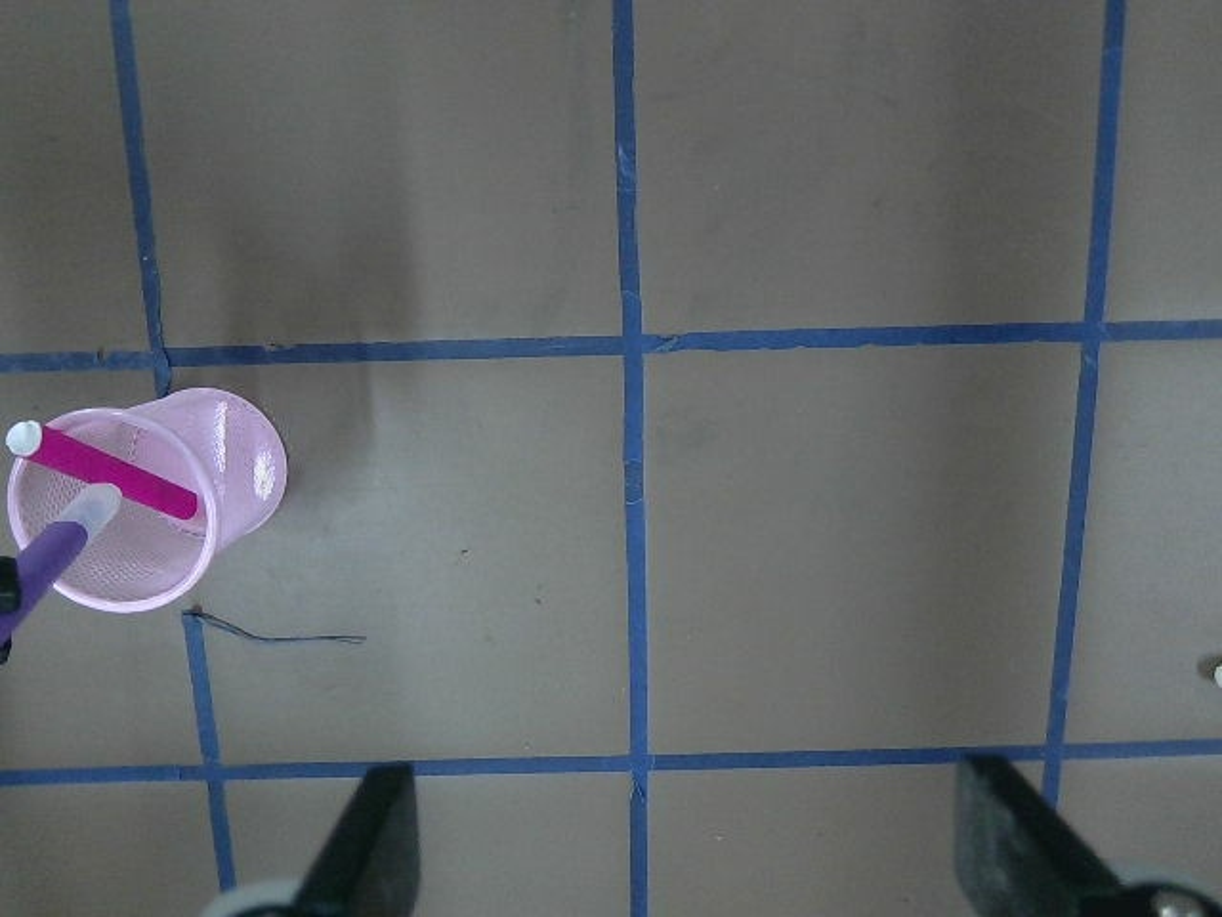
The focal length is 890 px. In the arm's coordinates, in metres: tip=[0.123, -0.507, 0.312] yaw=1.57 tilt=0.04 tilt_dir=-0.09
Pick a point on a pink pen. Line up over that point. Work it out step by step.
Pink pen: pixel (31, 440)
Spot straight below the gripper: (640, 480)
Offset right in the image ≈ -0.246 m
Offset up in the image ≈ 0.041 m
Image right, in the arm's axes = (cos(yaw), sin(yaw)) = (cos(1.57), sin(1.57)) = (0.001, 1.000)
Image up, in the arm's axes = (-sin(yaw), cos(yaw)) = (-1.000, 0.001)
Move = offset right × image right + offset up × image up = -0.246 × (0.001, 1.000) + 0.041 × (-1.000, 0.001) = (-0.041, -0.246) m
Target = tip + move = (0.123, -0.507) + (-0.041, -0.246) = (0.082, -0.753) m
Distance to move = √((-0.041)² + (-0.246)²) = 0.249 m
Lined up before the move (within 0.02 m)? 0.249 ≥ 0.02, so no
